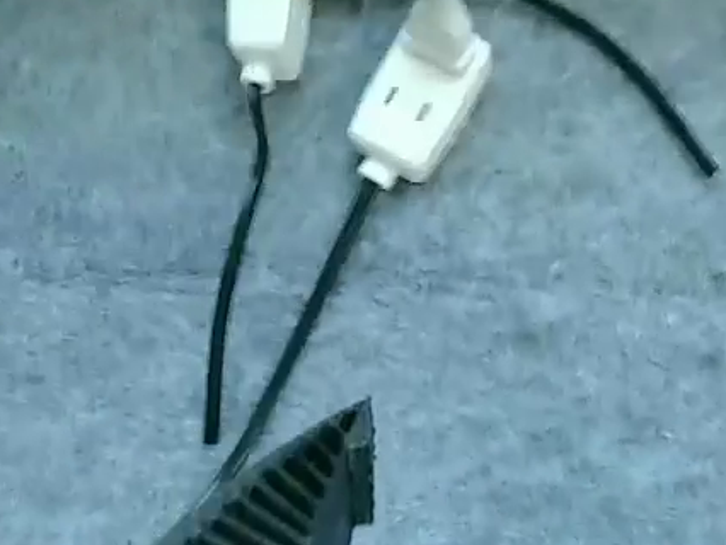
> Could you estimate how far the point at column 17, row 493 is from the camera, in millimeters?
265 mm.
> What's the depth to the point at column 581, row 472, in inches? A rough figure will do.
9 in from the camera.
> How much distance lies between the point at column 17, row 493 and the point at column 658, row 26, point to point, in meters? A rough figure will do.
It comes to 0.27 m.
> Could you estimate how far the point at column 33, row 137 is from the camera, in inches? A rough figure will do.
The depth is 11 in.
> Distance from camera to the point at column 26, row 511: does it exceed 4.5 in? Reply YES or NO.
YES
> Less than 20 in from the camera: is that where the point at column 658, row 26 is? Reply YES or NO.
YES
